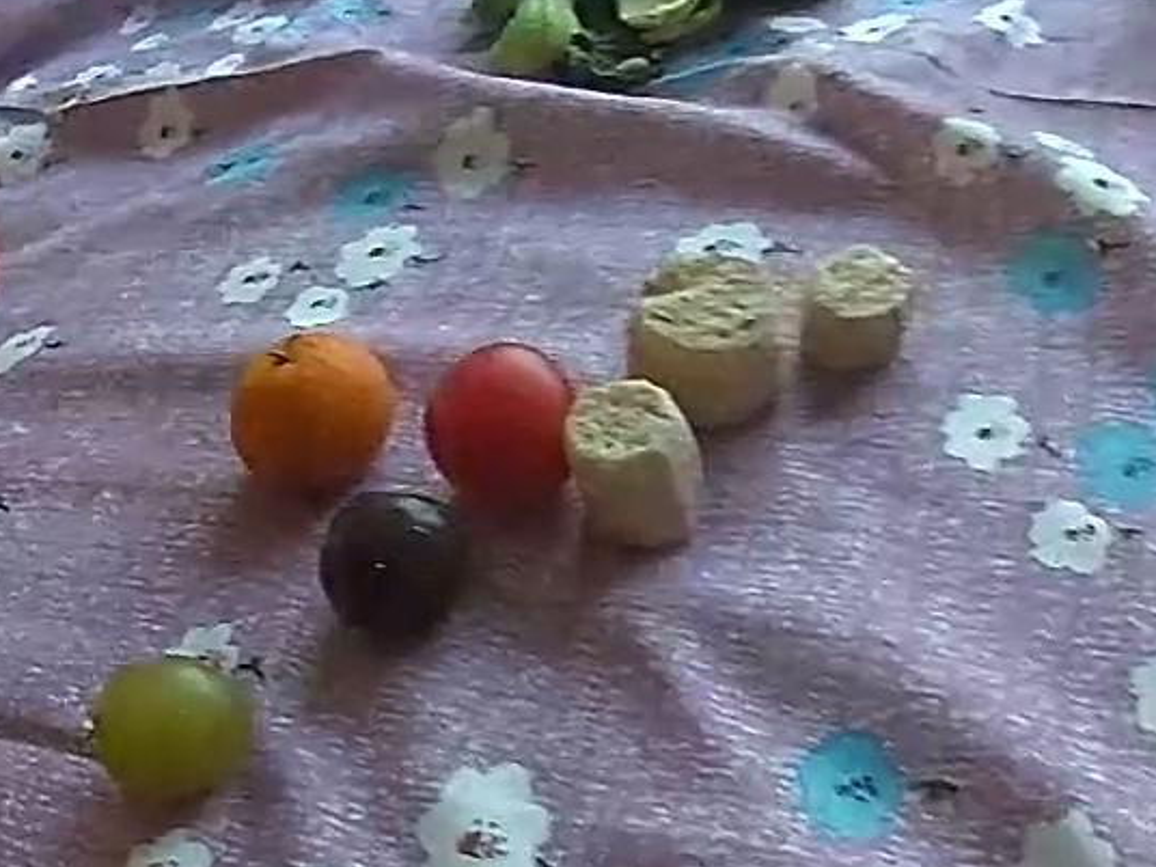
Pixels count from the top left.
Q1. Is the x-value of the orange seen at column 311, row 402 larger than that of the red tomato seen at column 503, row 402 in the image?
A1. No.

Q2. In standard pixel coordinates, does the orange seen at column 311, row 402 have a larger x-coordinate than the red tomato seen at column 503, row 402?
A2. No.

